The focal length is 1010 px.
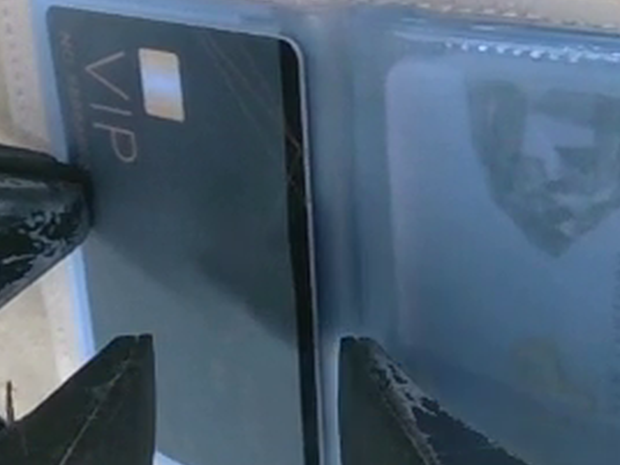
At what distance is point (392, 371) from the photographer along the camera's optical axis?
12.5 centimetres

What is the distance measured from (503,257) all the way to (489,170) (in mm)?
12

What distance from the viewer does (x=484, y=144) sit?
5.01 inches

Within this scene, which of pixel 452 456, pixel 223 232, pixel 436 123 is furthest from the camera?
pixel 223 232

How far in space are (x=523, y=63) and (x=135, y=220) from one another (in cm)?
7.8

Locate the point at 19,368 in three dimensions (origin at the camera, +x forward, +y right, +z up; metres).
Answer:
(0.227, -0.066, -0.031)

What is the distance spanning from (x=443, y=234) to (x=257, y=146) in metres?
0.03

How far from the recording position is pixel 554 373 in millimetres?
135

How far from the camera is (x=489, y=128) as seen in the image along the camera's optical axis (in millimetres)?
126

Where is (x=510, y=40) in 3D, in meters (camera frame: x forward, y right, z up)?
(0.120, 0.024, 0.023)

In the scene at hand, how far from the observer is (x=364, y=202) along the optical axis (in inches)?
5.61

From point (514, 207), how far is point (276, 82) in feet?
0.12

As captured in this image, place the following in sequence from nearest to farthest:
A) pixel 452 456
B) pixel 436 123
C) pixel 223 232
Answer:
pixel 452 456
pixel 436 123
pixel 223 232

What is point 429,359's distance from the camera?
0.480 ft

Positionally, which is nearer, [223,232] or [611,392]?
[611,392]

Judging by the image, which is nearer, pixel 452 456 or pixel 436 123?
pixel 452 456

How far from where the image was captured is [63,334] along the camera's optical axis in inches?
8.10

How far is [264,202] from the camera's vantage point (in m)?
0.15

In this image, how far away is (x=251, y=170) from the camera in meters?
0.15

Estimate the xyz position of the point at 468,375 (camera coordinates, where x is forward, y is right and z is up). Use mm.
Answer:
(143, 22, -20)

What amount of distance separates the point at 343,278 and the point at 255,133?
0.03 meters

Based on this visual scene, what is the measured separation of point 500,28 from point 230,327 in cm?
7.1
